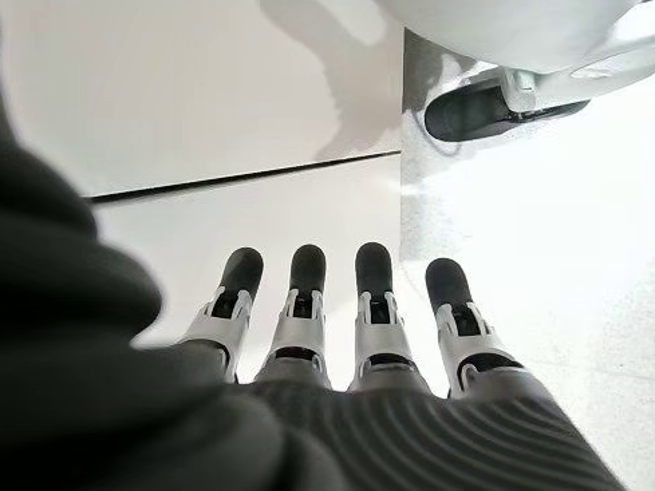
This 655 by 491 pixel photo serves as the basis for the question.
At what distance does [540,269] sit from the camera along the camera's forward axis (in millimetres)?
538

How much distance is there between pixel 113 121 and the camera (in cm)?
16.2

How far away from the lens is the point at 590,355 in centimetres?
53.5

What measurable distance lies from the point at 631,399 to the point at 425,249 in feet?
1.076

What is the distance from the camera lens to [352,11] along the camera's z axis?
12.76 inches

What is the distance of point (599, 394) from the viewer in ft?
1.766

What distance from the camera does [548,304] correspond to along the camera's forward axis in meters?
0.543

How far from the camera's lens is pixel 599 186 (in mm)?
491

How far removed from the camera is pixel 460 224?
1.848ft

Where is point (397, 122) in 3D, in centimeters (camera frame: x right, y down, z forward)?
(7.5, -13.3, 44.4)

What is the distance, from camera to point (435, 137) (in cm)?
54.0

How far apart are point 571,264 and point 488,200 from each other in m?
0.132

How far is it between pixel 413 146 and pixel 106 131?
1.507ft

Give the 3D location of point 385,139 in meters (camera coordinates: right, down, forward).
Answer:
(0.059, -0.109, 0.420)

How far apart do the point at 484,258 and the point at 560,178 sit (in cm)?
13.3

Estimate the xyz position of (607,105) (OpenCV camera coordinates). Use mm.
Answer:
(315, -158, 471)

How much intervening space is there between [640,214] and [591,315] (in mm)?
136

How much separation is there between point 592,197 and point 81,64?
53.8 centimetres
